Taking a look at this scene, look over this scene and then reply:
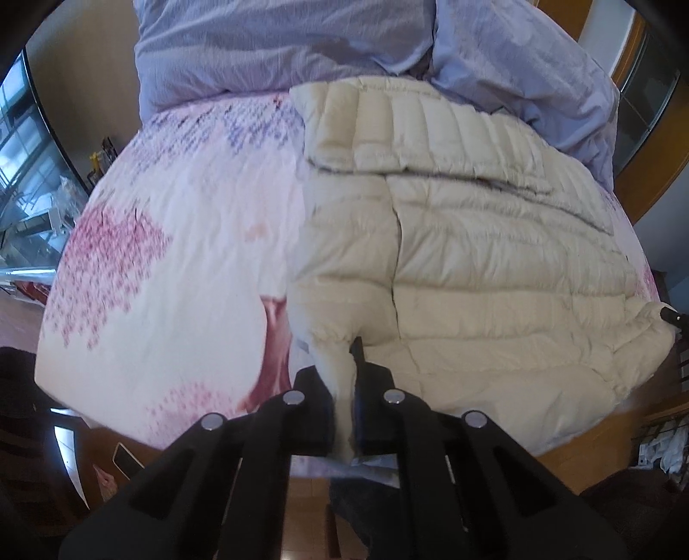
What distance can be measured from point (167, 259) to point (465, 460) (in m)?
0.27

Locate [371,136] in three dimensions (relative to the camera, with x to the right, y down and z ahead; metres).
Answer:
(0.033, -0.169, 0.274)

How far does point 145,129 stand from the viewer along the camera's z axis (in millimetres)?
325

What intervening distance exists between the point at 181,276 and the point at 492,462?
252mm

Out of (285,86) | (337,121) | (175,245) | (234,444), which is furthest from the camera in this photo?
(285,86)

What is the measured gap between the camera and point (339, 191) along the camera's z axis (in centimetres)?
23.9

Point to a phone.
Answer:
(127, 459)

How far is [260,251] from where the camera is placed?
0.750 ft

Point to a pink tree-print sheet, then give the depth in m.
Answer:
(172,259), 0.216 m

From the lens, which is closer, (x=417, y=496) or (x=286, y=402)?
(x=417, y=496)

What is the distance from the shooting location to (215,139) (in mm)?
302

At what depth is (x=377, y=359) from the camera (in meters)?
0.17

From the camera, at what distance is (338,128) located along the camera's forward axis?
261 mm

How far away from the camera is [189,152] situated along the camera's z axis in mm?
289

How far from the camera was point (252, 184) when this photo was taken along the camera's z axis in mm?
265

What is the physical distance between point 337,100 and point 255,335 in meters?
0.28

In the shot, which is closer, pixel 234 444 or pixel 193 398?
pixel 234 444

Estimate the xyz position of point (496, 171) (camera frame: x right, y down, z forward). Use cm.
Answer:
(18.6, -13.4, 26.2)

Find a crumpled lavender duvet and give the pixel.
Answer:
[302,48]

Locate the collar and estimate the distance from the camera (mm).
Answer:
(409, 125), 286 mm

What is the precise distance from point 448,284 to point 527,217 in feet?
0.53
